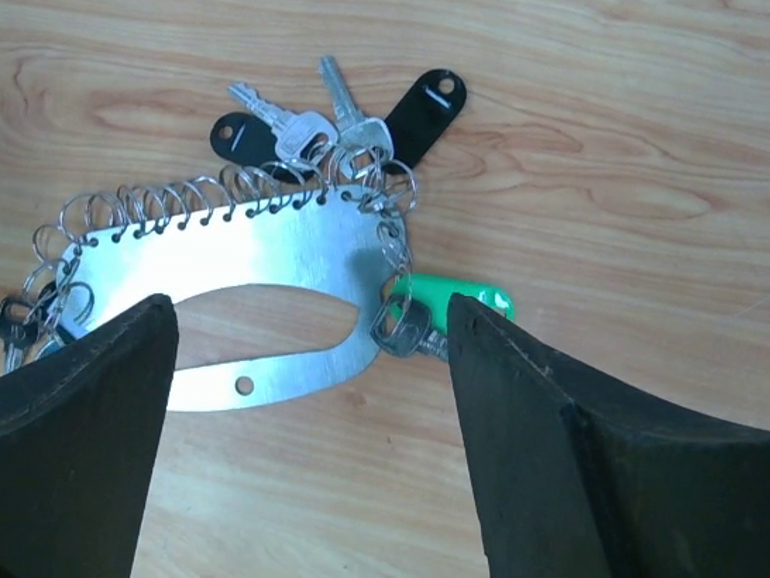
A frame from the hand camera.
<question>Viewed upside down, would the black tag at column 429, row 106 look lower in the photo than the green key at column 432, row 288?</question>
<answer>yes</answer>
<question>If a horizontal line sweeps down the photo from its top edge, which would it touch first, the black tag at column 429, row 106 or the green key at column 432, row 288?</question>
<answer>the black tag</answer>
